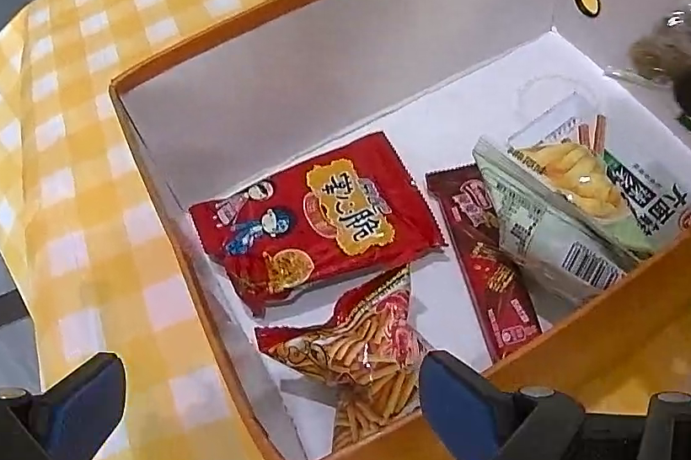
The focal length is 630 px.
Sliding the orange box seen at <444, 40> over to the yellow checked cloth seen at <56, 184> would move it in the image in this vertical direction: down.
In the photo, the orange box seen at <444, 40> appears, relative to the yellow checked cloth seen at <56, 184>, more to the right.
The red cracker bag seen at <345, 211> is the target; the vertical direction the orange box seen at <444, 40> needs to travel in the image is down.
Taking the red cracker bag seen at <345, 211> as reference, the yellow checked cloth seen at <56, 184> appears on the left side in the photo.
